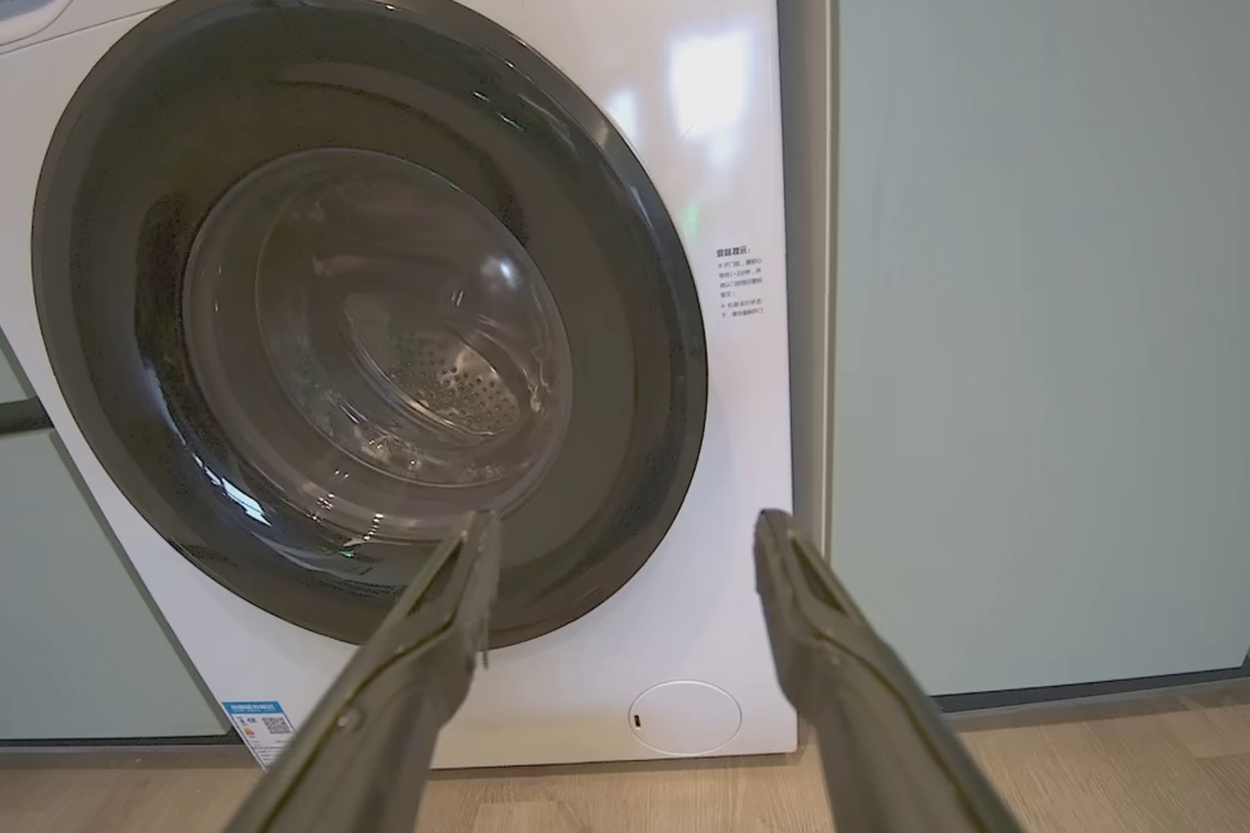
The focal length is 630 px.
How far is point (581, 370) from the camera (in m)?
0.46
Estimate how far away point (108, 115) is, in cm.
40.1
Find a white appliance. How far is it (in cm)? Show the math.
Position in the image: (363, 211)
Opposite edges: (25, 369), (786, 351)
Apparent size = √((786 − 25)² + (369 − 351)²) = 761 px
Real size ≈ 60.7 cm
Depth = focal length × real size / apparent size = 630 × 60.7 / 761 = 50.3 cm
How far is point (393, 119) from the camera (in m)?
0.41
